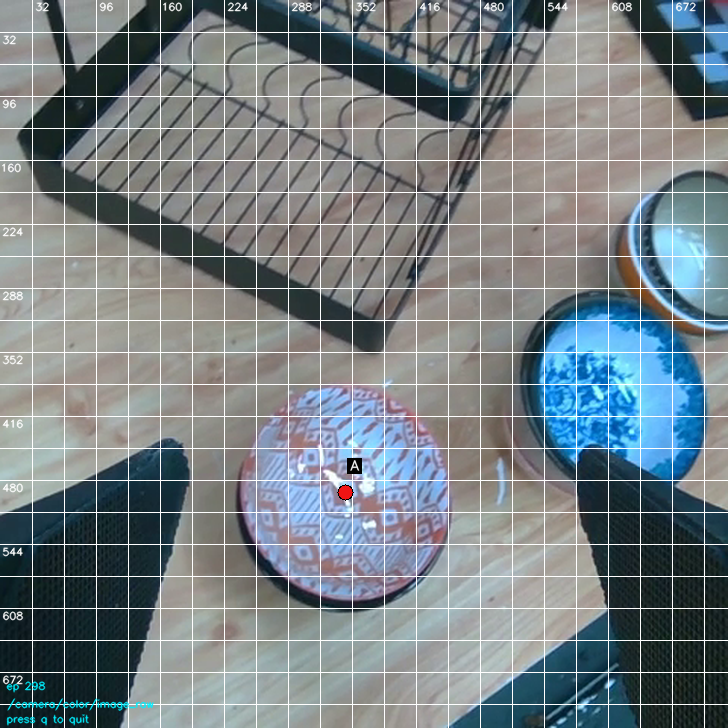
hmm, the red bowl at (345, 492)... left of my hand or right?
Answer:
Pretty sure it's left.
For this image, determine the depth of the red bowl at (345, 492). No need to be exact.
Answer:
That's 0.40 m.
